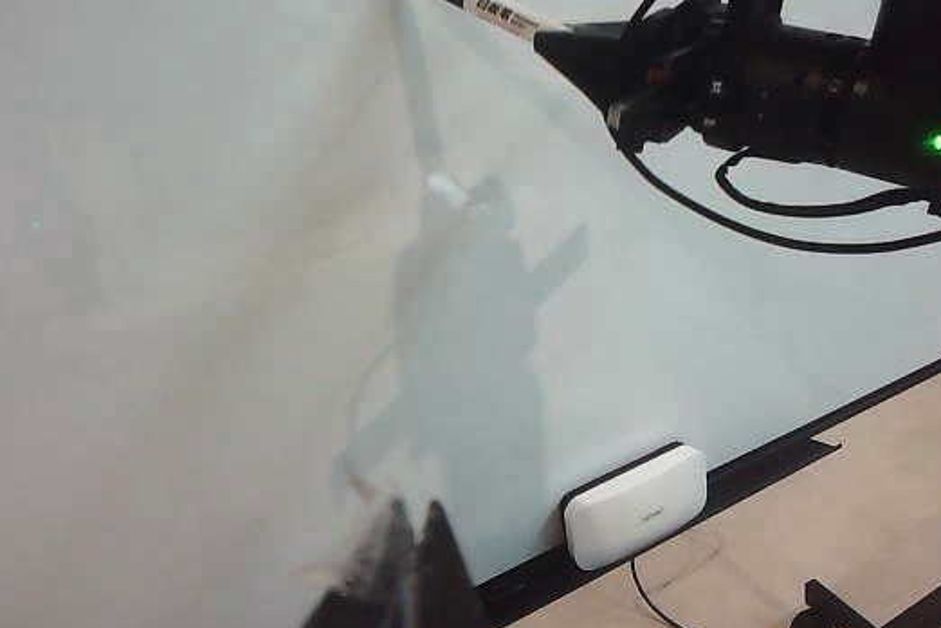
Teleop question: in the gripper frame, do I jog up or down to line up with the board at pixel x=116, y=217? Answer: down
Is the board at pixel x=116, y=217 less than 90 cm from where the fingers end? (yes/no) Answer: yes
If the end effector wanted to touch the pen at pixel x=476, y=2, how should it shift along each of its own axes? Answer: 0.3 cm to the left; 4.5 cm down; 39.3 cm forward
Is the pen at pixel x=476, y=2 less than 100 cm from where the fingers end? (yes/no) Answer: yes
